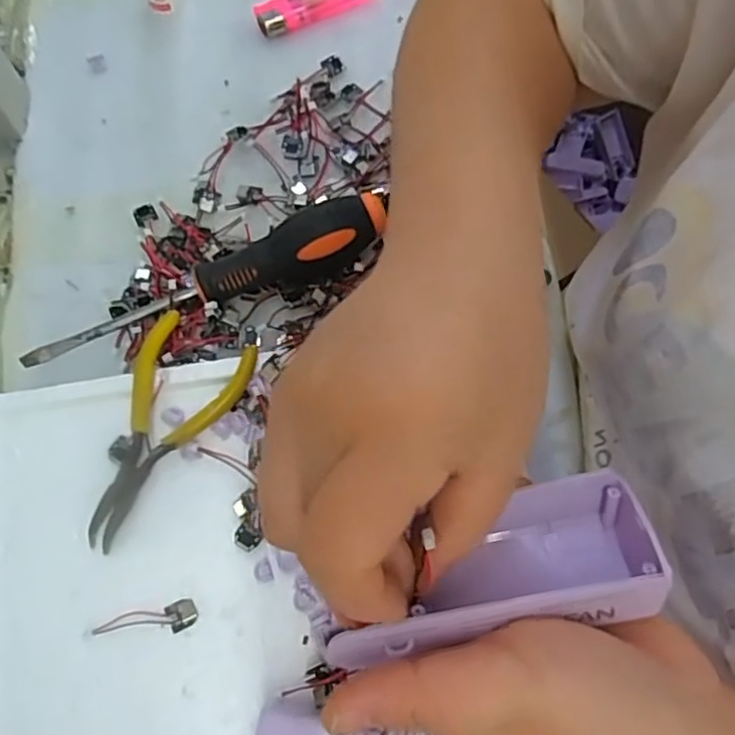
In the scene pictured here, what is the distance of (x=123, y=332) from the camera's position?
0.35 m

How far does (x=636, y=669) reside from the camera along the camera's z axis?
0.573 feet

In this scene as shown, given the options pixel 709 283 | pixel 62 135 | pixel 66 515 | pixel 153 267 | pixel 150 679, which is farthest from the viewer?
pixel 62 135

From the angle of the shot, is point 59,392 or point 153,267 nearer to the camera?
point 59,392

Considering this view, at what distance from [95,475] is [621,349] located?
0.25 meters

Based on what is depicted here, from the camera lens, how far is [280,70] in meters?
0.42

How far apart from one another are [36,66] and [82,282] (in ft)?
0.50

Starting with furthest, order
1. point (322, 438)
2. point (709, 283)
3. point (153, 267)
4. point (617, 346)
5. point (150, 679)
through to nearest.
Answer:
point (153, 267) → point (150, 679) → point (617, 346) → point (709, 283) → point (322, 438)

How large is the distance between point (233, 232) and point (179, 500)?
6.13 inches

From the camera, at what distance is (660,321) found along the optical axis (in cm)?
21.6

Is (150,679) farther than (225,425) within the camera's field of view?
No

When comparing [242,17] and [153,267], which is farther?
[242,17]

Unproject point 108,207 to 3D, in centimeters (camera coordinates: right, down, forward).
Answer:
(-15.1, -9.1, 39.0)

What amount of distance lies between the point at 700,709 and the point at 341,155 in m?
0.33

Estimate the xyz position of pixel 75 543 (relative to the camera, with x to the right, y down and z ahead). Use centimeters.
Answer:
(-13.9, 8.5, 30.5)

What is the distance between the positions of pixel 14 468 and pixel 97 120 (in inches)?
8.80

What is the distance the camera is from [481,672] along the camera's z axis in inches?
6.76

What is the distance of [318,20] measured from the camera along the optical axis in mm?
435

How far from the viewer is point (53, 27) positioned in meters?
0.44

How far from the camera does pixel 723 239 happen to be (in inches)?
8.03

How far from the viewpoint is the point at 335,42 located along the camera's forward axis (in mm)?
430

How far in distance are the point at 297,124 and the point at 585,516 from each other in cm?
28.9

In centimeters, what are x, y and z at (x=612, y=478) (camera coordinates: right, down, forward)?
(8.3, 3.8, 21.5)
